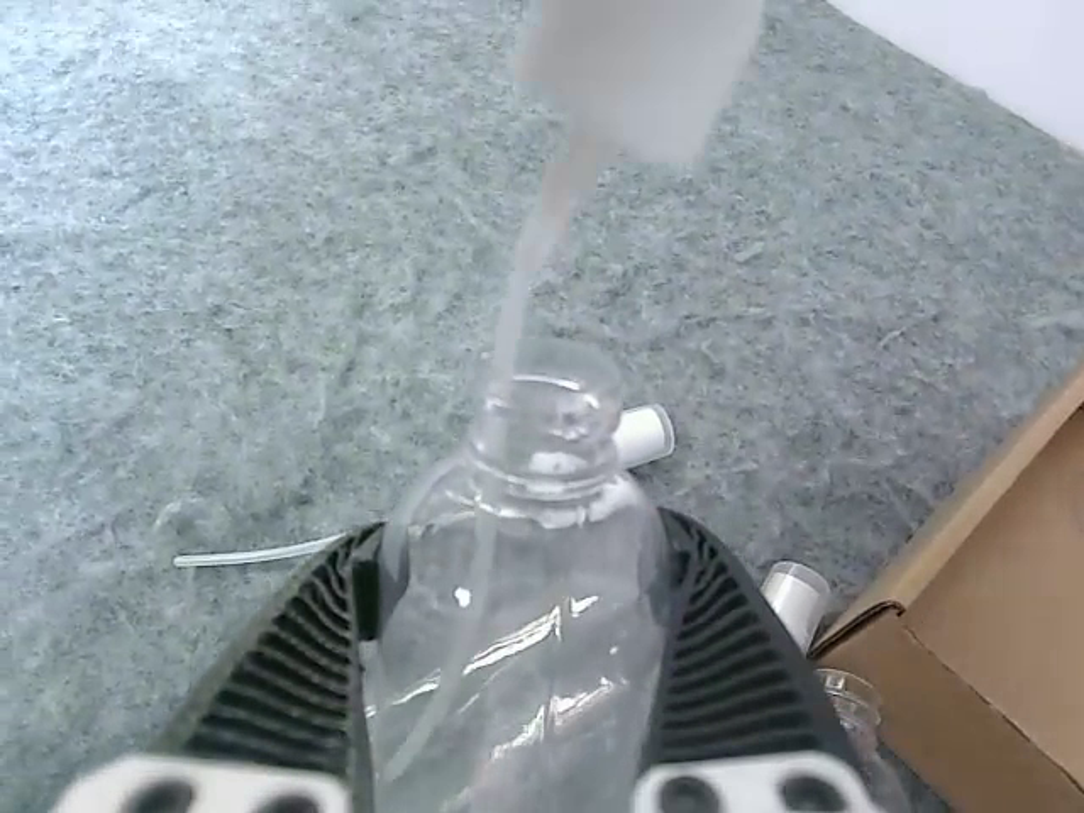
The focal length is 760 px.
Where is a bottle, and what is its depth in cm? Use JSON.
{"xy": [514, 659], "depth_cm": 11.7}
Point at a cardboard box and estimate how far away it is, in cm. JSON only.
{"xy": [966, 634], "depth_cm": 24.5}
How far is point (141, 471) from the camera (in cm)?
23.0
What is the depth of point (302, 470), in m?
0.235
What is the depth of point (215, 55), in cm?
33.5
